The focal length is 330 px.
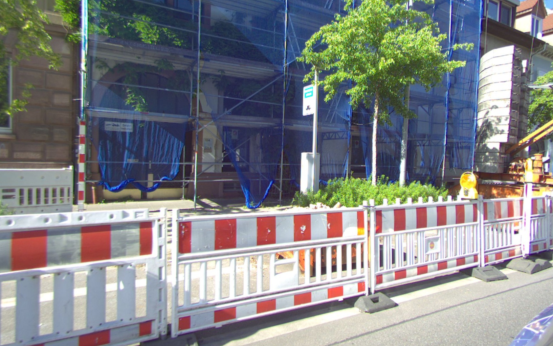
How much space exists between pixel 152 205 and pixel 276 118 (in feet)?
13.6

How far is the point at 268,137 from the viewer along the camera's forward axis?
36.3ft

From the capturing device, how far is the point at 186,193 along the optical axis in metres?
10.3

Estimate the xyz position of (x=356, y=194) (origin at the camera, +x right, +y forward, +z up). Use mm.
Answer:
(1964, 8021, -506)

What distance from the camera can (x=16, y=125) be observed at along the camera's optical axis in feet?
25.7

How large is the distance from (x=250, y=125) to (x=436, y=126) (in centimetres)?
975

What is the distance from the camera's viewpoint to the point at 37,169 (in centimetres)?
651

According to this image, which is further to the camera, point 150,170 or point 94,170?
point 150,170

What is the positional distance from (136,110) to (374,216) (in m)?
6.19

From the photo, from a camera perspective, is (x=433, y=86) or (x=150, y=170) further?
(x=433, y=86)

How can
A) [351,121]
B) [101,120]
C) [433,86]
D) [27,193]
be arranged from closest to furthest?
[27,193] < [101,120] < [351,121] < [433,86]

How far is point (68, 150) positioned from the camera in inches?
329

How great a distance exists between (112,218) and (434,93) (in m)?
12.1

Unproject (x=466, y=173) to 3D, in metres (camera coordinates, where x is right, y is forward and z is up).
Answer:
(9.80, 16.91, -0.04)

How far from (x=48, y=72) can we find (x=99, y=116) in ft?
4.94

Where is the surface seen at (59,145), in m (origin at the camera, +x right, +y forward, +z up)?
(-5.55, 8.26, 0.68)

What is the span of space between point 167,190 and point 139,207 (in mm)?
1671

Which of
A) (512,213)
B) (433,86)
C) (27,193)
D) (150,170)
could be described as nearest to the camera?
(512,213)

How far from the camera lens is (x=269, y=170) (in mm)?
11293

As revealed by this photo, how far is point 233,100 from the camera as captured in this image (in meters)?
8.73

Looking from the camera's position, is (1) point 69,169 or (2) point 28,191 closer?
(1) point 69,169

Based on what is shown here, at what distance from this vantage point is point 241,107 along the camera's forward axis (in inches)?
409

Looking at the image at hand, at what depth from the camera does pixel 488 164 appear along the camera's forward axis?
35.8ft
